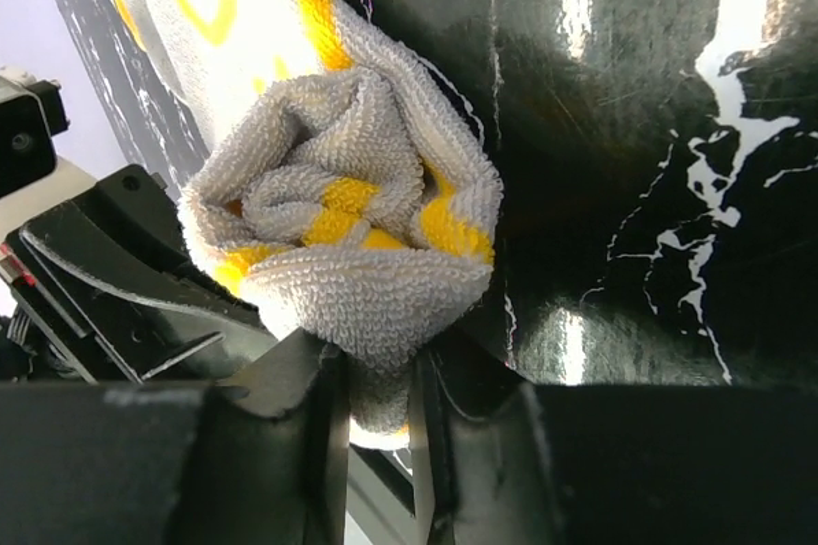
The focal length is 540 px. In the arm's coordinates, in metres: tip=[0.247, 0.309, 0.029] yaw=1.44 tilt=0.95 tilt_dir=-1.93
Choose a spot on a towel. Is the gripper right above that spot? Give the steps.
Towel: pixel (341, 206)
Where the gripper would land: (430, 263)
Gap right in the picture ≈ 0.008 m (measured in the arm's xy plane; from this camera angle, the point appears left of the landing spot)
Gap up in the picture ≈ 0.041 m
Picture right, in the arm's axes = (cos(yaw), sin(yaw)) = (cos(1.44), sin(1.44)) = (0.130, 0.991)
Picture up, in the arm's axes = (-sin(yaw), cos(yaw)) = (-0.991, 0.130)
Move = gap right · picture right + gap up · picture up = 0.008 · (0.130, 0.991) + 0.041 · (-0.991, 0.130) = (-0.040, 0.013) m
Target = tip + move = (0.247, 0.309) + (-0.040, 0.013) = (0.207, 0.322) m
Distance to move = √((-0.040)² + 0.013²) = 0.042 m
Lined up (within 0.02 m)? 0.042 ≥ 0.02, so no
